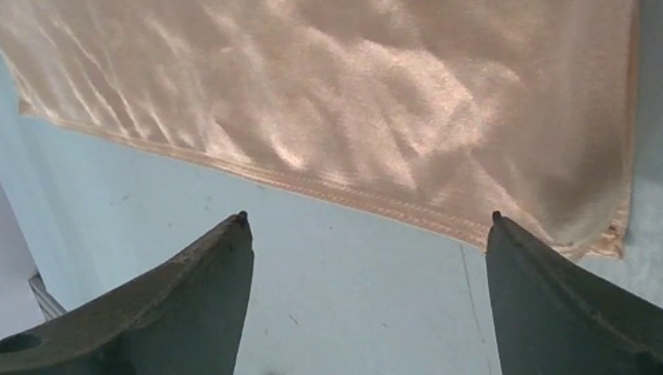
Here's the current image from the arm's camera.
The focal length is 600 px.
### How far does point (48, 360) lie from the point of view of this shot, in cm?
I'd say 6.5 cm.

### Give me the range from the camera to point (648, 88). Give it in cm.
12.7 cm, roughly.

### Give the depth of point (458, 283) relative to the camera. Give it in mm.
203 mm, roughly.

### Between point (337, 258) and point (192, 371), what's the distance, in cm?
About 15.4 cm.

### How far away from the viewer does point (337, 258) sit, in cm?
Estimated at 25.3 cm.

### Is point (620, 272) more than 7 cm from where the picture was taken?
yes

